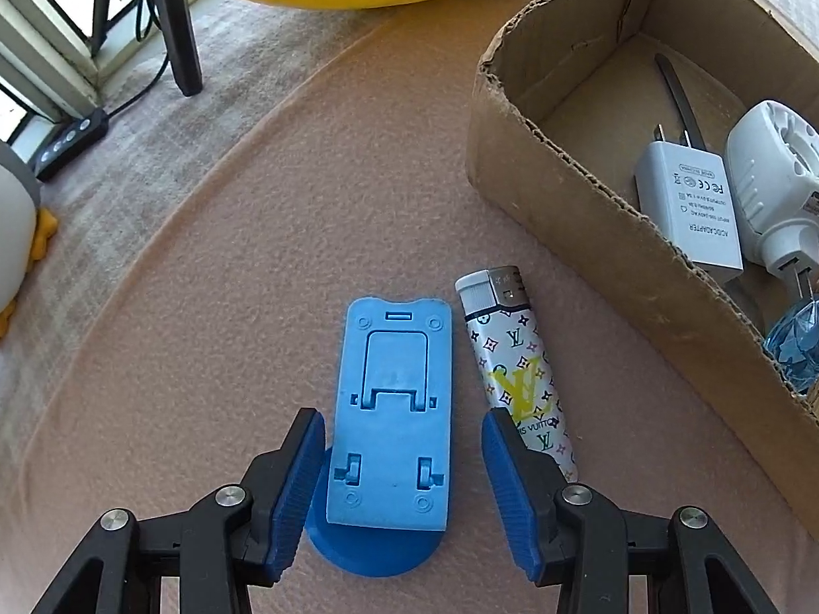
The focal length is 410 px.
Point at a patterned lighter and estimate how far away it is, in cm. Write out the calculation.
Pixel: (501, 321)
Opposite edges: (485, 388), (550, 368)
Apparent size = √((550 - 485)² + (388 - 368)²) = 68 px
Physical size ≈ 2.2 cm
Distance = focal length · physical size / apparent size = 410 · 2.2 / 68 = 13.3 cm
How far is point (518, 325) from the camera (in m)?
0.128
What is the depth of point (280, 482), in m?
0.082
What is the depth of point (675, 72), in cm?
14.5
